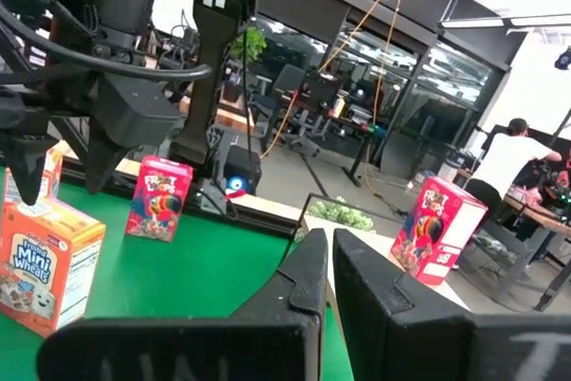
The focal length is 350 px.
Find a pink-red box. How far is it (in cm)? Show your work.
Location: (447, 213)
Edge pixels: (409, 216), (462, 248)
Size in pixels = sqrt((462 - 409)^2 + (248 - 216)^2) = 62 px
Real size ≈ 7.8 cm
Distance = focal length * real size / size in pixels = 350 * 7.8 / 62 = 44.0 cm
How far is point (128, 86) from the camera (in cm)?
26.1
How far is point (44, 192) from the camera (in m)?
0.388
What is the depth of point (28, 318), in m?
0.337
